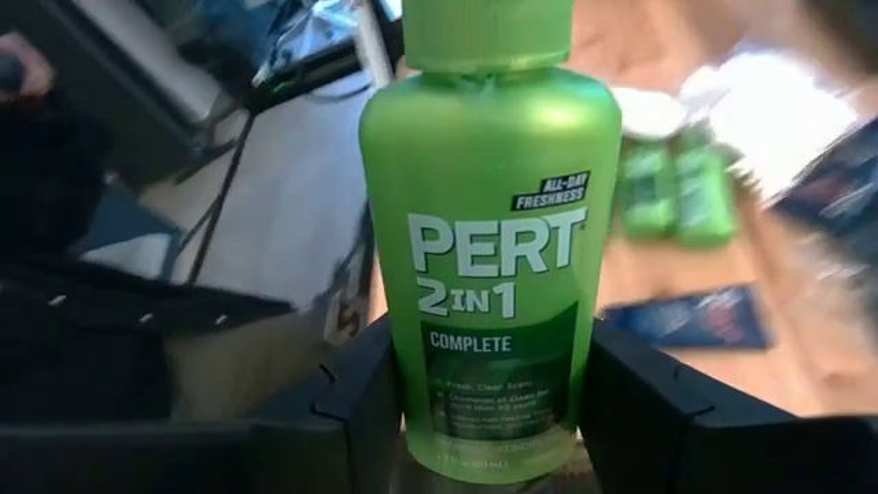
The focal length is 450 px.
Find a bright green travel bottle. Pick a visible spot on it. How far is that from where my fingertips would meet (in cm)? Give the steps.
Where the fingertips would meet: at (491, 322), depth ≈ 10.9 cm
Bright green travel bottle: at (491, 132), depth ≈ 5.7 cm
Ahead = object depth - fingertip depth = 5.7 - 10.9 = -5.2 cm
Right of the fingertips ≈ -0.5 cm
Down from the fingertips ≈ -3.3 cm
Distance = √(ahead² + right² + down²) = √((-5.2)² + (-0.5)² + (-3.3)²) = 6.2 cm
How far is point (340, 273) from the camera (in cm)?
41.3
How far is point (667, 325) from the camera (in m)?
0.291
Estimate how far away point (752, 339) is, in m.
0.279
